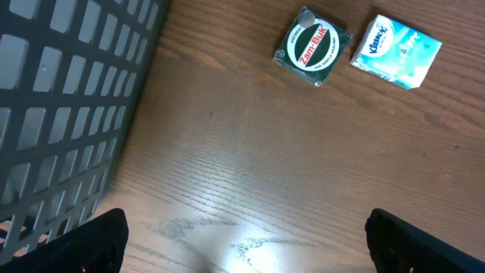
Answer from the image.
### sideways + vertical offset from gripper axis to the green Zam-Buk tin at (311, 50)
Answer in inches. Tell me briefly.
Move 2.8 in to the right and 1.6 in up.

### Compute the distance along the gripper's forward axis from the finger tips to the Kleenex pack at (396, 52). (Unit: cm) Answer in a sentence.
Along the gripper's pointing direction, the Kleenex pack at (396, 52) lies ahead of the fingertips by 20.0 cm.

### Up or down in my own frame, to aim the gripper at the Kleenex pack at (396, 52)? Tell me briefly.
You'd move up.

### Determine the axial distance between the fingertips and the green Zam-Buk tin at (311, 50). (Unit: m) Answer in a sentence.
For the fingertips to be even with the green Zam-Buk tin at (311, 50), the arm must advance 0.208 m.

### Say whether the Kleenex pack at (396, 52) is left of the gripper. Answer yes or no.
no

